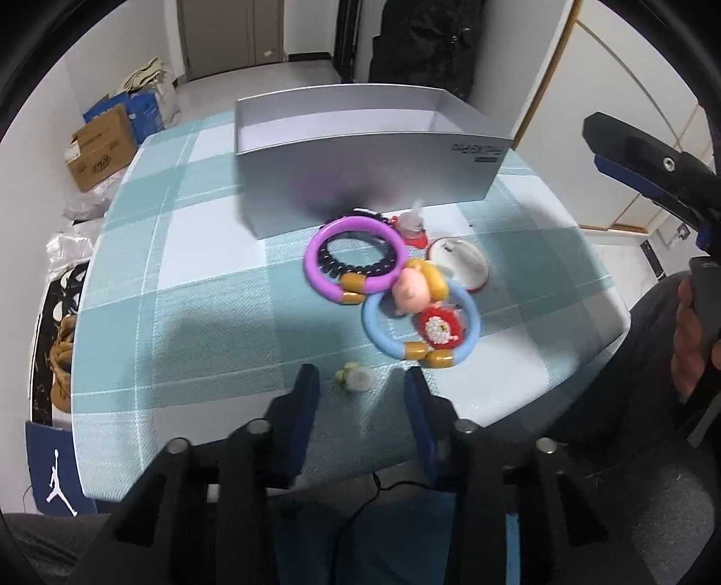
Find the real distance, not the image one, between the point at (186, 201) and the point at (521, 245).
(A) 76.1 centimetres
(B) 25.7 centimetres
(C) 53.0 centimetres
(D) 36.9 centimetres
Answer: B
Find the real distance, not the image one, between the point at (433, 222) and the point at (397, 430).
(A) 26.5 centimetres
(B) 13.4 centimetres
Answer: B
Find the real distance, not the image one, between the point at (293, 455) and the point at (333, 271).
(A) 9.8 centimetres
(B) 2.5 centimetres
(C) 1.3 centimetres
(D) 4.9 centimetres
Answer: A
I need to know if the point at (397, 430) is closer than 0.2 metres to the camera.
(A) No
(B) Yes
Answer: B
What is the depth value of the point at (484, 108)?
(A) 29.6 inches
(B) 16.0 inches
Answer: B
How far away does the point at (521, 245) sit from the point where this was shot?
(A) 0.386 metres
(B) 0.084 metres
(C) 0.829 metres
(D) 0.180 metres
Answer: D
